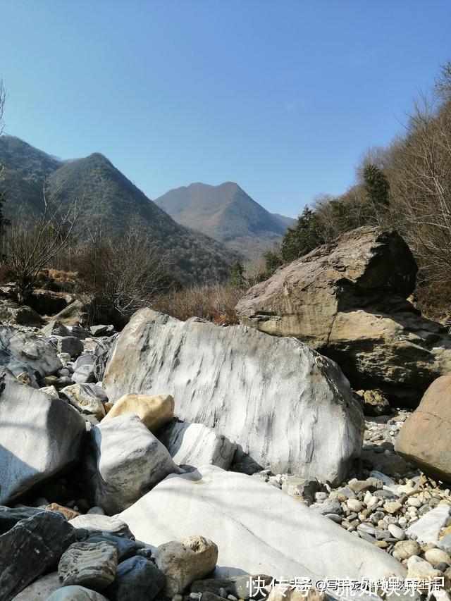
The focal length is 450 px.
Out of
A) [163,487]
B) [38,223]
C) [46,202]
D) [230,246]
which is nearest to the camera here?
[163,487]

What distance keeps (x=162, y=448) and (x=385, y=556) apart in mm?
1483

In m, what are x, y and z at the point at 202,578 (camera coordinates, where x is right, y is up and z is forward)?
(-0.10, -1.25, 2.00)

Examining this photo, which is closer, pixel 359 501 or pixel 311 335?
pixel 359 501

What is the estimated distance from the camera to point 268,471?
344cm

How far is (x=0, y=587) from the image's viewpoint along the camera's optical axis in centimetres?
162

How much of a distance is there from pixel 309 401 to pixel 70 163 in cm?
6130

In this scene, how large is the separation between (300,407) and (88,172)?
181ft

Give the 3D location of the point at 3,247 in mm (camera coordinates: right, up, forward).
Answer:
(-5873, 1396, 11789)

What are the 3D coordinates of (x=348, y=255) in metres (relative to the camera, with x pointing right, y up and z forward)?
(1.46, 0.54, 5.31)

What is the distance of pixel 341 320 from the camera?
203 inches

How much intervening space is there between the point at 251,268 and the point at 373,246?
13.4m

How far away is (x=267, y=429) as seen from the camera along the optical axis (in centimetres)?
365

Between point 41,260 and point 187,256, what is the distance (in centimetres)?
2573

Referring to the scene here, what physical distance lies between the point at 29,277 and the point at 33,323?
2194 mm

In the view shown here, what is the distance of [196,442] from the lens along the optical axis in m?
3.46

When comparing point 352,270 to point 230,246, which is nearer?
point 352,270

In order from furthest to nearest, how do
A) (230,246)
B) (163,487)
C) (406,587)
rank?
(230,246)
(163,487)
(406,587)

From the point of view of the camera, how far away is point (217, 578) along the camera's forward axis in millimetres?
1993

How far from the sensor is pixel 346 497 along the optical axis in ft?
10.2

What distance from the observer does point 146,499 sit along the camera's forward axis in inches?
105

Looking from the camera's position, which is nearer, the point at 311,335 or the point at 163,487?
the point at 163,487

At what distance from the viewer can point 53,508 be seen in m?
2.63
